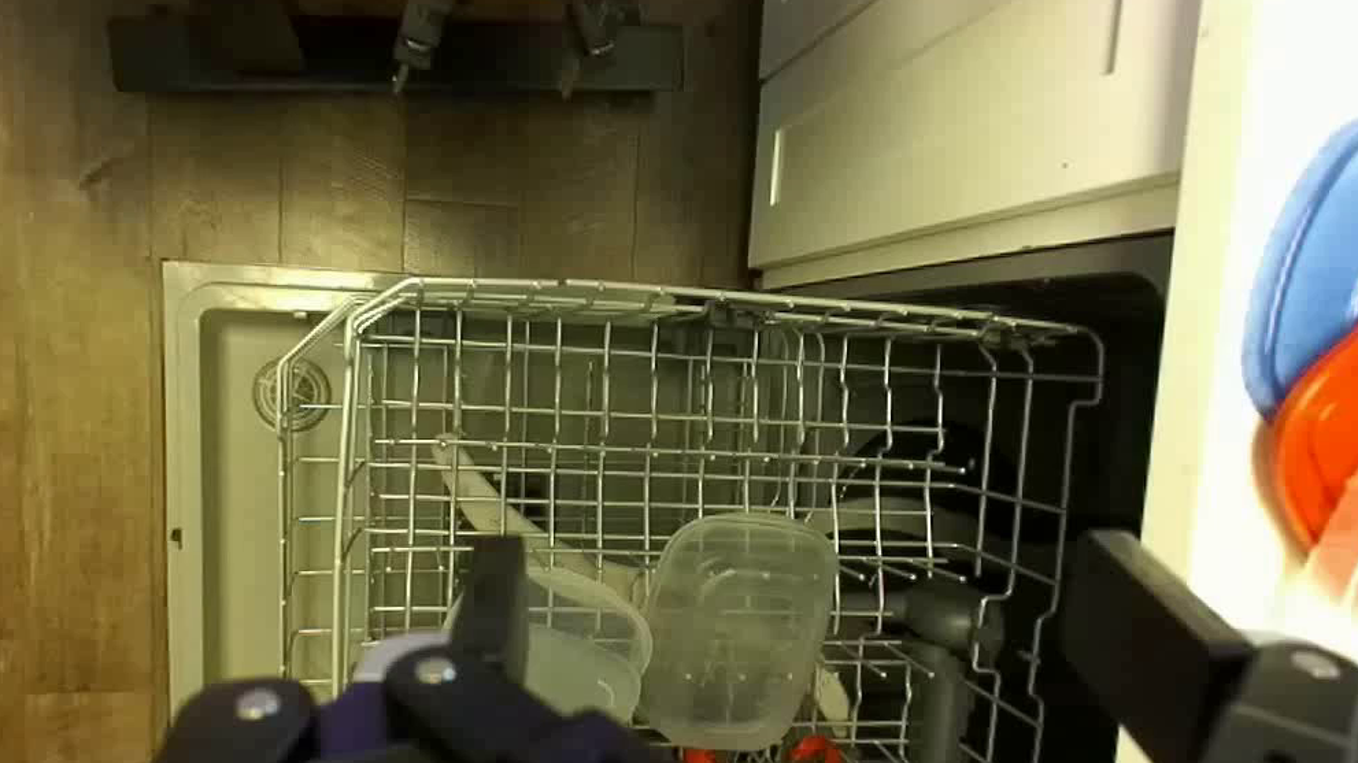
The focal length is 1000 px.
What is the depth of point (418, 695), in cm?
11.2
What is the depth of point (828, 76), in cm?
109.3
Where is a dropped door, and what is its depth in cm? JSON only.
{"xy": [236, 433], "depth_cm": 111.5}
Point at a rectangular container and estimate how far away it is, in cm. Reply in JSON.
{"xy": [742, 625], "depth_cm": 76.1}
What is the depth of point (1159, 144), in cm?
57.6
